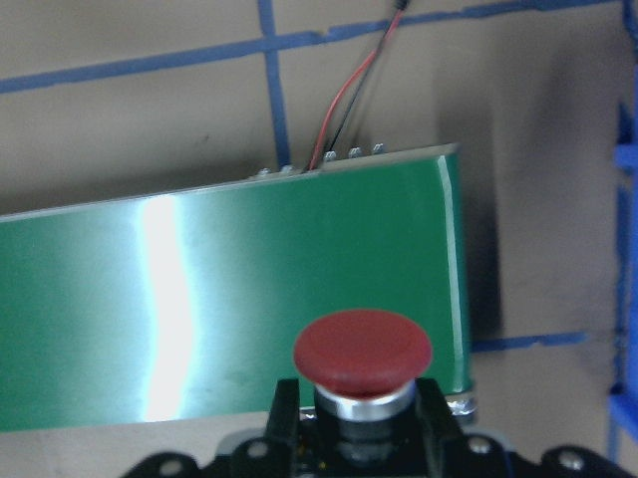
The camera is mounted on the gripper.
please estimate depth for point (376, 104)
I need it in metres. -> Somewhere near 0.35m.
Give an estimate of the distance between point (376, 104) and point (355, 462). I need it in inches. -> 11in
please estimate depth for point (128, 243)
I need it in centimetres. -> Estimated at 29cm.
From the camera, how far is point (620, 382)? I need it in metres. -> Looks like 0.37m.
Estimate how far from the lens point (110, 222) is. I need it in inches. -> Roughly 12in.
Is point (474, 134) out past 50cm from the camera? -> no
